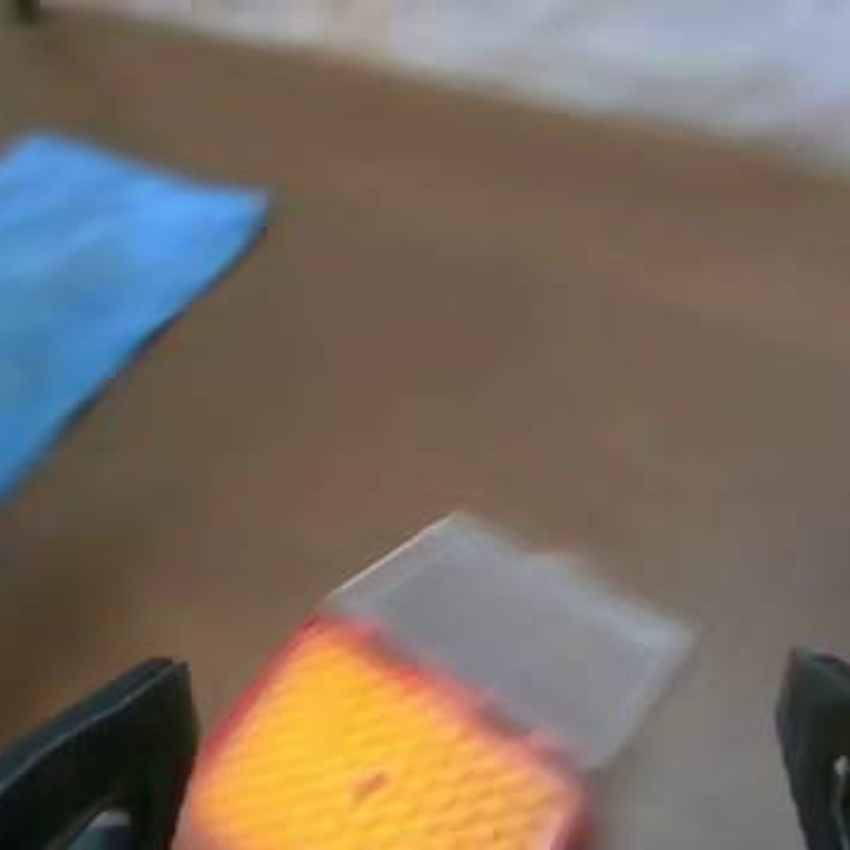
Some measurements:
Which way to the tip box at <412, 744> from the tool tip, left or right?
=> Left, no doubt.
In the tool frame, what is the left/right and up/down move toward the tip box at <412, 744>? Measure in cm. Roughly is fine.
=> The gripper should go 3 centimeters left and 15 centimeters down.
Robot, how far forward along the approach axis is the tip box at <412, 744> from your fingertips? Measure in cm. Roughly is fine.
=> Roughly 11 centimeters ahead of the tips.
